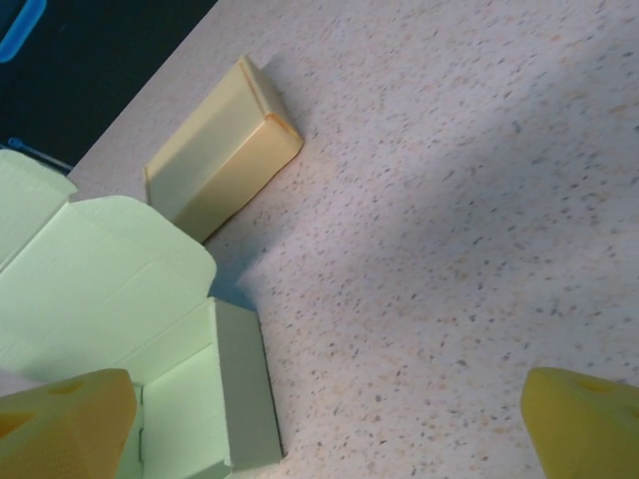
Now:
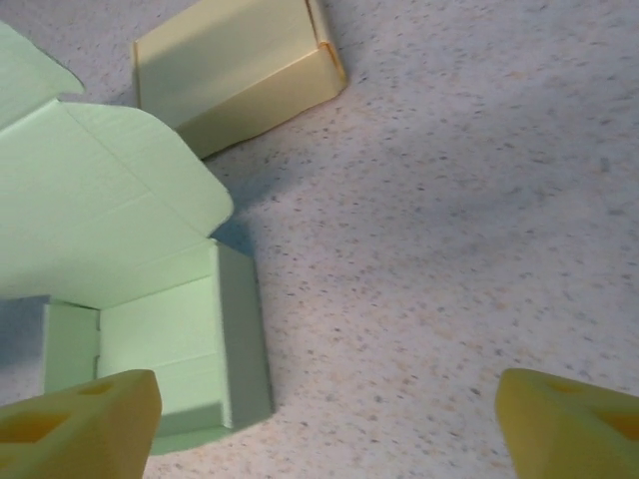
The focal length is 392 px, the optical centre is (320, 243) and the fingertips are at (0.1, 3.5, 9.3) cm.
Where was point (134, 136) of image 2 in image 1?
[124, 217]
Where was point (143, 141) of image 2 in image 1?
[131, 219]
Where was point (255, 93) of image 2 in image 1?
[228, 170]
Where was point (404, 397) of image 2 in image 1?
[401, 389]
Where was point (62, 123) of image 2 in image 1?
[74, 219]
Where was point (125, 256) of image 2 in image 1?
[145, 328]
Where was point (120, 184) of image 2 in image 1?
[124, 260]
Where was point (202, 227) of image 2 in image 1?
[199, 287]
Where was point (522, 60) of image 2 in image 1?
[429, 75]
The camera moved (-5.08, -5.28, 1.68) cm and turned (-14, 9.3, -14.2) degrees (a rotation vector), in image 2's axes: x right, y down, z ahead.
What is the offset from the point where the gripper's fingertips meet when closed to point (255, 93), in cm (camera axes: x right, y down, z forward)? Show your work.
In image 1: (228, 170)
Lens distortion: small
With the camera's turn undone = (228, 170) rotated by (14, -9.3, 14.2) degrees = (183, 25)
Parallax in x = 183 - 255 = -72 px
Pixels from centre = 183 - 320 = -137 px
Depth = (focal length * move right - pixels from centre * move ahead) / parallax = (392 * (-5.08) - (-137) * 1.68) / (-72) = (-1991.36 - (-230.16)) / (-72) = -1761.2 / (-72) = 24.5 cm
Right of the camera = (x - centre x) * depth / focal length = (255 - 320) * 24.5 / 392 = -4.1 cm
Down from the camera = (y - centre y) * depth / focal length = (93 - 243) * 24.5 / 392 = -9.4 cm
Offset = (right, down, depth) - fingertips = (-4.1, -9.4, 24.5) - (0.1, 3.5, 9.3) = (-4.2, -12.9, 15.2) cm
If I closed now, would that point be between the fingertips? no
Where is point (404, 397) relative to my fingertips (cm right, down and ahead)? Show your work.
In image 1: (401, 389)
Lens distortion: small
With the camera's turn undone = (401, 389) rotated by (14, -9.3, 14.2) degrees = (310, 293)
Parallax in y = 293 - 397 = -104 px
Pixels from centre = 293 - 243 = 50 px
Depth = (focal length * move down - pixels from centre * move ahead) / parallax = (392 * (-5.28) - 50 * 1.68) / (-104) = (-2069.76 - 84) / (-104) = -2153.76 / (-104) = 20.7 cm
Right of the camera = (x - centre x) * depth / focal length = (404 - 320) * 20.7 / 392 = 4.4 cm
Down from the camera = (y - centre y) * depth / focal length = (397 - 243) * 20.7 / 392 = 8.1 cm
Offset = (right, down, depth) - fingertips = (4.4, 8.1, 20.7) - (0.1, 3.5, 9.3) = (4.3, 4.6, 11.4) cm
If I closed now, would that point be between the fingertips? no
